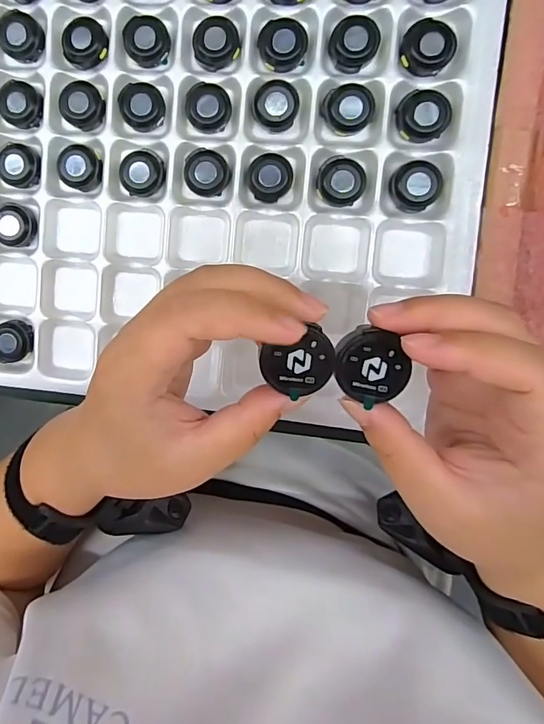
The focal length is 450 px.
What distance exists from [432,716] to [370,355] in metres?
0.157

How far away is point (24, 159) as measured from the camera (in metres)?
0.260

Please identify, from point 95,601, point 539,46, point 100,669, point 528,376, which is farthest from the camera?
point 539,46

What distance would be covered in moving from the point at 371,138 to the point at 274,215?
0.077 metres

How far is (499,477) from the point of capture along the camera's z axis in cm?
19.5

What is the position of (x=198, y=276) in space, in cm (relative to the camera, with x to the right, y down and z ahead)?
(-3.0, -3.5, 16.6)

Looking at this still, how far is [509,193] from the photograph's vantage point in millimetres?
274

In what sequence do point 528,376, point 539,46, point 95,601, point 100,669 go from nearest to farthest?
point 528,376
point 100,669
point 95,601
point 539,46

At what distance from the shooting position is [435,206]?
0.941 feet

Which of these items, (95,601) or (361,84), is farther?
(361,84)

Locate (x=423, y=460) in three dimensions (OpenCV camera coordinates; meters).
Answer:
(0.056, 0.034, 0.201)

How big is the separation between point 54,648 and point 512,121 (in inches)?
13.92

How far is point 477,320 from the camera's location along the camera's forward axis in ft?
0.595

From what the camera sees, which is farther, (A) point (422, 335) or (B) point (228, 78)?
(B) point (228, 78)

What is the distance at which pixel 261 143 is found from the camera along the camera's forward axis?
27.1cm

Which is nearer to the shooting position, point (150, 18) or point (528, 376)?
point (528, 376)

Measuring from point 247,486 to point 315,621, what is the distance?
0.416 feet

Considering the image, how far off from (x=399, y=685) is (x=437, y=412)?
0.119 metres

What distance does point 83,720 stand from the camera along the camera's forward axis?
193 millimetres

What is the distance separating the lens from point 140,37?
9.64 inches

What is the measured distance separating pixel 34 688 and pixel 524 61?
0.387 m

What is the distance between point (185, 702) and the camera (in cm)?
21.3

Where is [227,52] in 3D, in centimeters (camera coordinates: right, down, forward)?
(-2.9, -19.9, 25.3)
